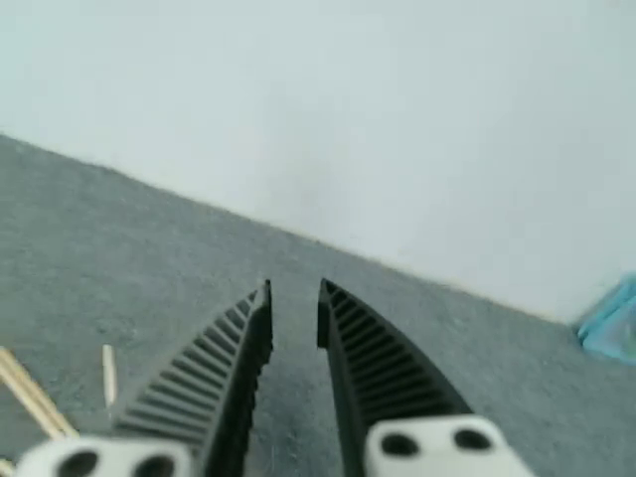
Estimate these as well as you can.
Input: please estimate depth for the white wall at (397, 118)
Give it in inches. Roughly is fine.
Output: 16 in.
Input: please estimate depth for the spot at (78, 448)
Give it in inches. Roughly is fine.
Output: 3 in.
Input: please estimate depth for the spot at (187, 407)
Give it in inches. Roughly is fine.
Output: 3 in.
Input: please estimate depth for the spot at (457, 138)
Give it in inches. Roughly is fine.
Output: 16 in.
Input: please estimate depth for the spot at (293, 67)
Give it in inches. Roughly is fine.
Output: 15 in.
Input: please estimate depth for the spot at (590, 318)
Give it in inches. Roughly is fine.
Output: 21 in.
